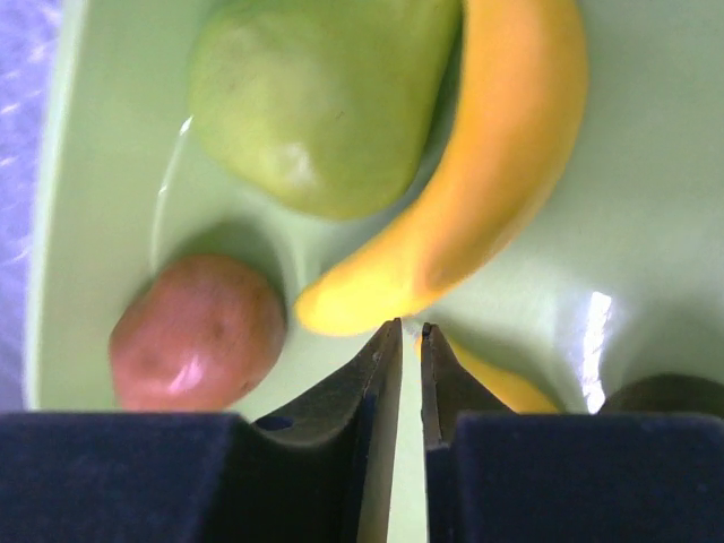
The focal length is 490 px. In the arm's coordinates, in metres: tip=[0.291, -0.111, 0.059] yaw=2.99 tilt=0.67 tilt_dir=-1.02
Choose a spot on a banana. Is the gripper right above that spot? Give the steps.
Banana: at (482, 198)
Where the gripper would land: (471, 278)
Error right in the image ≈ 0.016 m
Error up in the image ≈ 0.041 m
Image right, in the arm's axes = (cos(yaw), sin(yaw)) = (cos(2.99), sin(2.99)) = (-0.989, 0.151)
Image up, in the arm's axes = (-sin(yaw), cos(yaw)) = (-0.151, -0.989)
Move = error right × image right + error up × image up = 0.016 × (-0.989, 0.151) + 0.041 × (-0.151, -0.989) = (-0.022, -0.038) m
Goal = tip + move = (0.291, -0.111) + (-0.022, -0.038) = (0.269, -0.149) m
Length of the move = √((-0.022)² + (-0.038)²) = 0.044 m
Lined up (within 0.02 m)? 0.044 ≥ 0.02, so no
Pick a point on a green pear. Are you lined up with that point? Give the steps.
Green pear: at (319, 70)
Where the gripper would land: (471, 278)
Error right in the image ≈ -0.019 m
Error up in the image ≈ 0.074 m
Image right, in the arm's axes = (cos(yaw), sin(yaw)) = (cos(2.99), sin(2.99)) = (-0.989, 0.151)
Image up, in the arm's axes = (-sin(yaw), cos(yaw)) = (-0.151, -0.989)
Move = error right × image right + error up × image up = -0.019 × (-0.989, 0.151) + 0.074 × (-0.151, -0.989) = (0.008, -0.076) m
Goal = tip + move = (0.291, -0.111) + (0.008, -0.076) = (0.299, -0.187) m
Length of the move = √(0.008² + (-0.076)²) = 0.076 m
Lined up (within 0.02 m)? 0.076 ≥ 0.02, so no
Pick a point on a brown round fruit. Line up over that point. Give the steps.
Brown round fruit: at (196, 344)
Where the gripper would land: (471, 278)
Error right in the image ≈ -0.099 m
Error up in the image ≈ -0.028 m
Image right, in the arm's axes = (cos(yaw), sin(yaw)) = (cos(2.99), sin(2.99)) = (-0.989, 0.151)
Image up, in the arm's axes = (-sin(yaw), cos(yaw)) = (-0.151, -0.989)
Move = error right × image right + error up × image up = -0.099 × (-0.989, 0.151) + (-0.028) × (-0.151, -0.989) = (0.102, 0.013) m
Goal = tip + move = (0.291, -0.111) + (0.102, 0.013) = (0.393, -0.098) m
Length of the move = √(0.102² + 0.013²) = 0.103 m
Already lined up (within 0.02 m)? 0.103 ≥ 0.02, so no
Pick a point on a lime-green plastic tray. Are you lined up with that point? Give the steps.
Lime-green plastic tray: at (701, 263)
Where the gripper would land: (471, 278)
Error right in the image ≈ 0.075 m
Error up in the image ≈ 0.020 m
Image right, in the arm's axes = (cos(yaw), sin(yaw)) = (cos(2.99), sin(2.99)) = (-0.989, 0.151)
Image up, in the arm's axes = (-sin(yaw), cos(yaw)) = (-0.151, -0.989)
Move = error right × image right + error up × image up = 0.075 × (-0.989, 0.151) + 0.020 × (-0.151, -0.989) = (-0.077, -0.008) m
Goal = tip + move = (0.291, -0.111) + (-0.077, -0.008) = (0.214, -0.119) m
Length of the move = √((-0.077)² + (-0.008)²) = 0.077 m
Lined up (within 0.02 m)? 0.077 ≥ 0.02, so no
